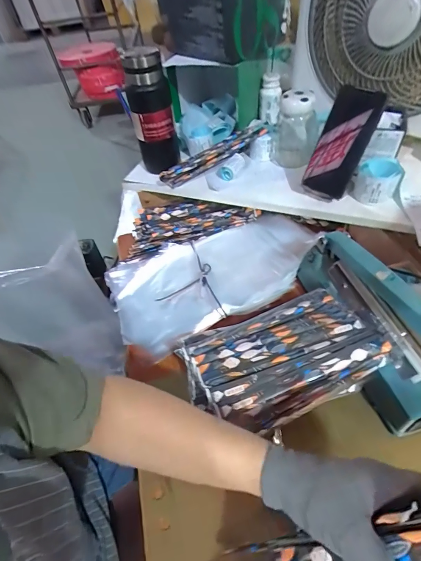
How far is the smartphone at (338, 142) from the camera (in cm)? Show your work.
Opposite edges: (366, 90), (320, 196)
True span across the view ≈ 19.5 cm
Span in the image = sqrt((366 - 320)^2 + (196 - 90)^2) = 116 px
Focal length ≈ 310 px
Depth = focal length * true span / span in the image = 310 * 19.5 / 116 = 52.1 cm
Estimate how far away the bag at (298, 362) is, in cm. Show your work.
Opposite edges: (191, 402), (380, 330)
True span across the view ≈ 27.6 cm
Span in the image = sqrt((380 - 191)^2 + (402 - 330)^2) = 202 px
Depth = focal length * true span / span in the image = 310 * 27.6 / 202 = 42.4 cm
